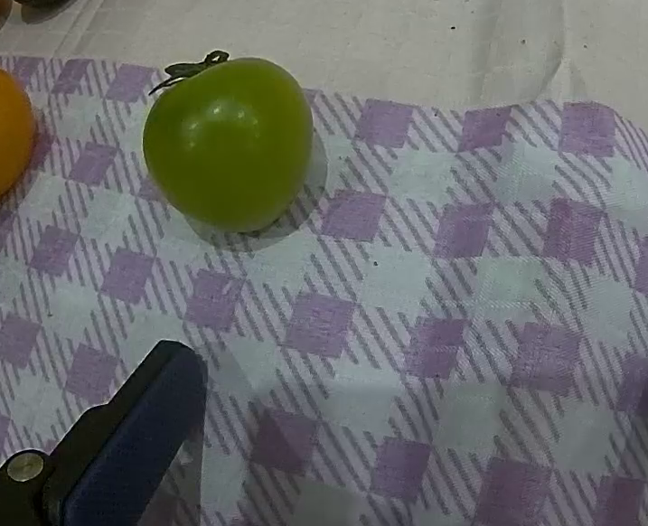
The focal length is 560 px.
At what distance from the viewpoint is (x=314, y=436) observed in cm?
11.2

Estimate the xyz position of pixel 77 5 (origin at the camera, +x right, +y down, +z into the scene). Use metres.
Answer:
(-0.091, -0.085, 0.168)

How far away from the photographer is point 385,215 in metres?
0.123

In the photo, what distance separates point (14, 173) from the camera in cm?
14.0

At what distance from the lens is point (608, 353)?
0.323 ft

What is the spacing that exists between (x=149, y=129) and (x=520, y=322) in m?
0.085

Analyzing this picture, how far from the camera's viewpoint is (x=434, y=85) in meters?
0.131

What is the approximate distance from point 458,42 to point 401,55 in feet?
0.051

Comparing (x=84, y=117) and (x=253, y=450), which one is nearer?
(x=253, y=450)

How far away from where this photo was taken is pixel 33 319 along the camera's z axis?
0.436 feet

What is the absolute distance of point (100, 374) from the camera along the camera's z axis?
12.5 centimetres

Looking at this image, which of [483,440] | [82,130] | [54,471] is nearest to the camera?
[54,471]

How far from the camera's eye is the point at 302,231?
126 mm

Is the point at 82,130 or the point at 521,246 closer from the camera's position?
the point at 521,246

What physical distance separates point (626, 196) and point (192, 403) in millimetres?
101

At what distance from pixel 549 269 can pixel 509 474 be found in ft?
0.135

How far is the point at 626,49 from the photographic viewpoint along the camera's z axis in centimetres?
12.2

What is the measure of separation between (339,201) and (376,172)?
0.011 metres

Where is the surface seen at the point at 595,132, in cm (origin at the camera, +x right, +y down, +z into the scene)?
(5.9, -2.8, 10.8)

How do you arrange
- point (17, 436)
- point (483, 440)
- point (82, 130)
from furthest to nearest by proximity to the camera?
point (82, 130)
point (17, 436)
point (483, 440)

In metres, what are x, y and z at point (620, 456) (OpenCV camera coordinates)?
(0.055, 0.040, 0.093)

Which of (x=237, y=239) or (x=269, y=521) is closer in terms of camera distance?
(x=269, y=521)
